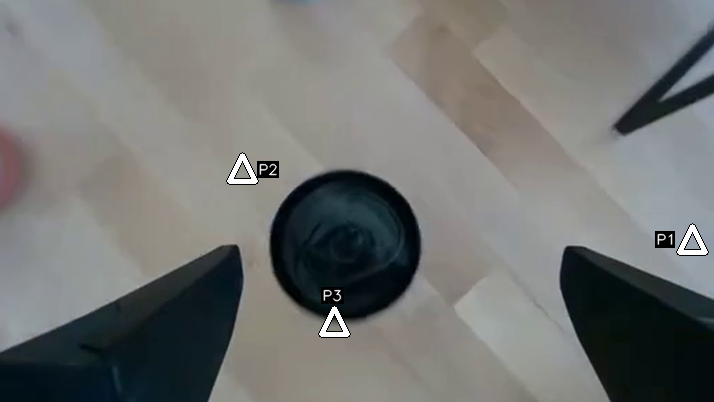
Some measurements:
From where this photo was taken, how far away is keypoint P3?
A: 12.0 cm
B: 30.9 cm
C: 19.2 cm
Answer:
B
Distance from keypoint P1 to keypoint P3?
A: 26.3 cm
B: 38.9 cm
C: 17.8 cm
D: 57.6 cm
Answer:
A
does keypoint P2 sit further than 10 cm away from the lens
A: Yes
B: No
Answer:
A
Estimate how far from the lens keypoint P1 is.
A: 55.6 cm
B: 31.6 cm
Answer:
B
